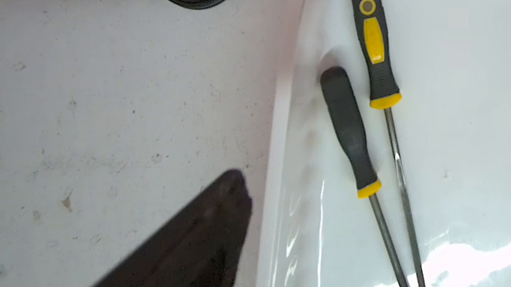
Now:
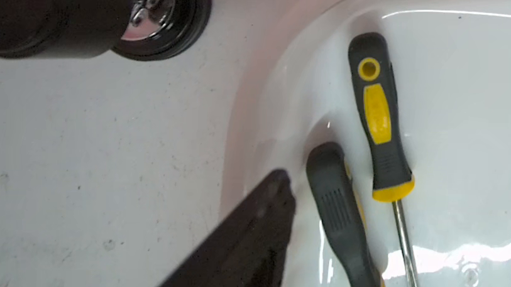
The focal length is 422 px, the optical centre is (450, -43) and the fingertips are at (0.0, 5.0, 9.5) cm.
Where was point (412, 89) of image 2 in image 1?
[397, 29]
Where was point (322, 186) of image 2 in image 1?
[333, 93]
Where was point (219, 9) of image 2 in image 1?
out of view
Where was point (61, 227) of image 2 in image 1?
[118, 144]
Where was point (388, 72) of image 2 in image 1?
[381, 11]
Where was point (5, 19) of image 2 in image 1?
out of view
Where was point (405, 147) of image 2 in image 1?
[394, 71]
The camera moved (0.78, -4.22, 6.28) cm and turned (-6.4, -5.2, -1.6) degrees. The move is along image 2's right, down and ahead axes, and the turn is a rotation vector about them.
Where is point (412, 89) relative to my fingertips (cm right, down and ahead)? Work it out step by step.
Match in image 1: (397, 29)
Lens distortion: small
Without the rotation = (397, 29) rotated by (6.4, 5.2, 1.6) degrees = (435, -20)
Parallax in y = -20 − 89 = -109 px
Pixels from centre = -20 − (-43) = 23 px
Depth = (focal length × move down − pixels from centre × move ahead) / parallax = (422 × (-4.22) − 23 × 6.28) / (-109) = (-1780.84 − 144.44) / (-109) = -1925.28 / (-109) = 17.7 cm
Right of the camera ≈ -1.6 cm
Down from the camera ≈ 5.2 cm
Offset = (right, down, depth) − fingertips = (-1.6, 5.2, 17.7) − (0.0, 5.0, 9.5) = (-1.6, 0.2, 8.2) cm
Between the fingers? no
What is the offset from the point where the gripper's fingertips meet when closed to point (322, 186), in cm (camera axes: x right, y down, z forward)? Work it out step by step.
Match in image 1: (333, 93)
Lens distortion: small
Without the rotation = (333, 93) rotated by (6.4, 5.2, 1.6) degrees = (373, 38)
Parallax in y = 38 − 186 = -148 px
Pixels from centre = 38 − (-43) = 81 px
Depth = (focal length × move down − pixels from centre × move ahead) / parallax = (422 × (-4.22) − 81 × 6.28) / (-148) = (-1780.84 − 508.68) / (-148) = -2289.52 / (-148) = 15.5 cm
Right of the camera ≈ -4.7 cm
Down from the camera ≈ 7.9 cm
Offset = (right, down, depth) − fingertips = (-4.7, 7.9, 15.5) − (0.0, 5.0, 9.5) = (-4.7, 2.9, 6.0) cm
Between the fingers? no
